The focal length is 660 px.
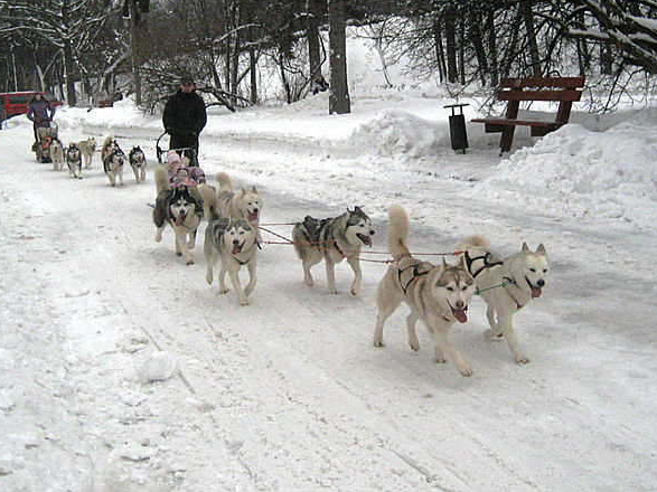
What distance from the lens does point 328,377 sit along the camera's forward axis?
4675mm

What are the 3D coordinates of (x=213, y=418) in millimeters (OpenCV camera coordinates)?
(-707, 1055, 4134)

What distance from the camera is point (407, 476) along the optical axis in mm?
3517

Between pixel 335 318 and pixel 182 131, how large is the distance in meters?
6.96

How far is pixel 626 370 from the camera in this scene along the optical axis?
451 centimetres

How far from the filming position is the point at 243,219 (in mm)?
6901

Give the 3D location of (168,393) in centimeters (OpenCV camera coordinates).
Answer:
(-106, 97, 446)

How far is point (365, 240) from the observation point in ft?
20.3

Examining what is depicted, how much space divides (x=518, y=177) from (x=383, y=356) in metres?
6.39

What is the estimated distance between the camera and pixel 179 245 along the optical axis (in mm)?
7878

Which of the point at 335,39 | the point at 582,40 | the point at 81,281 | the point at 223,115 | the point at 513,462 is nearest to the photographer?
the point at 513,462

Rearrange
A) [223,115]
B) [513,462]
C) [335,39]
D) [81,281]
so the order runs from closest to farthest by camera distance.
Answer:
[513,462]
[81,281]
[335,39]
[223,115]

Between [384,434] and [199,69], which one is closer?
[384,434]

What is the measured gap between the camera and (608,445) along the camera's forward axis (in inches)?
145

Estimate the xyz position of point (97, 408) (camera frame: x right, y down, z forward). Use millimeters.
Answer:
(-1450, 1019, 4241)

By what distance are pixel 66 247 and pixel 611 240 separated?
660 cm

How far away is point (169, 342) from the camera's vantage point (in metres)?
5.31

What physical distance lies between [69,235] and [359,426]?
6479mm

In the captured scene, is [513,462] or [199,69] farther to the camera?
[199,69]

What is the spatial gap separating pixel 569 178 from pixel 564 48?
6508 millimetres

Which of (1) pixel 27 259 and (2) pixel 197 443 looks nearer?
(2) pixel 197 443

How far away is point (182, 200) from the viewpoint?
7669mm

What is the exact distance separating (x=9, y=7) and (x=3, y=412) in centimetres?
4299
